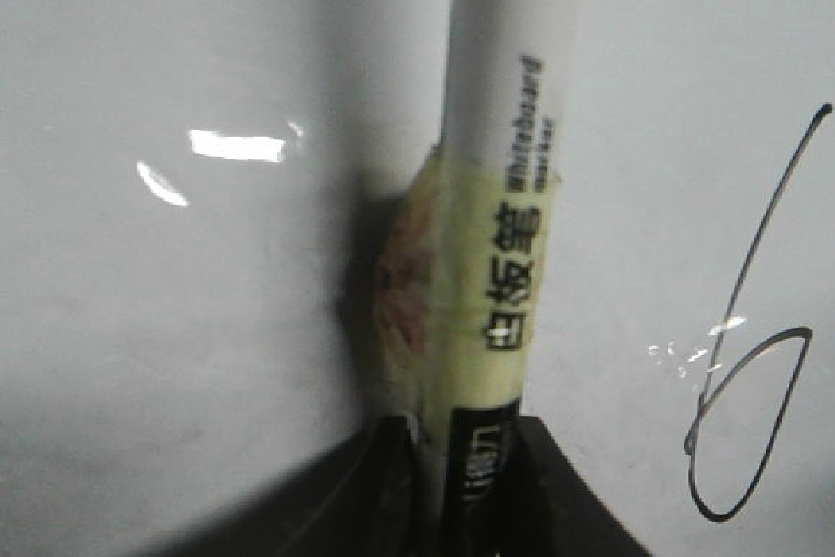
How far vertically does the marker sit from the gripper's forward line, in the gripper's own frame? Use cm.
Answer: 4.3 up
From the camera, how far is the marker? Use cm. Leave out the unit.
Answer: 8.1
